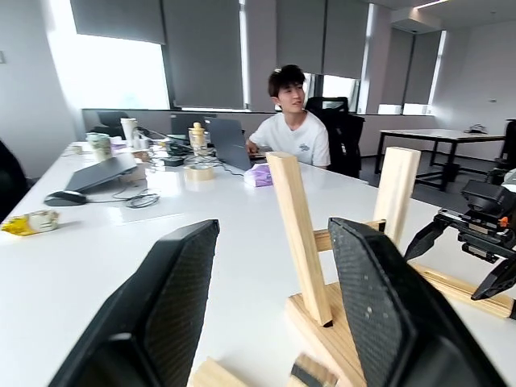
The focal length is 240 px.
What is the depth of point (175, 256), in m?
0.065
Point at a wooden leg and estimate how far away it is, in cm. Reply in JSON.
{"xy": [284, 165], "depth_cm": 22.8}
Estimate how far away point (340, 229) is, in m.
0.088
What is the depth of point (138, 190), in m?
0.853
